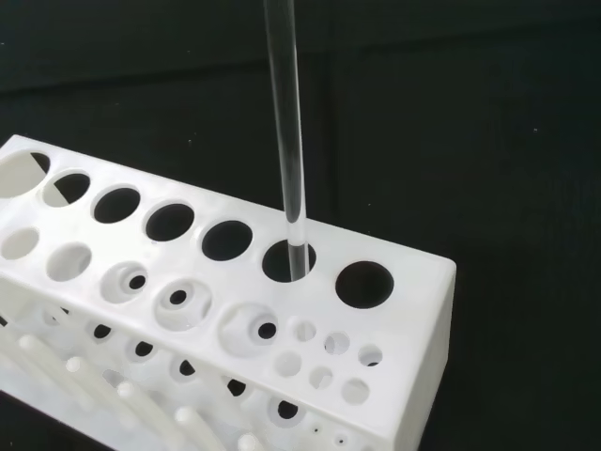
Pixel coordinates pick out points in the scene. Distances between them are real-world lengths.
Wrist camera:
Please compute the straight-line distance between the spot at (248, 360) and the spot at (523, 123). Roughly is fine.
~10 inches.
Find the distance between the spot at (473, 41) and the camera. Roughly is fine.
~17 inches.
depth of the spot at (120, 259)
Roughly is fine.
~9 inches.
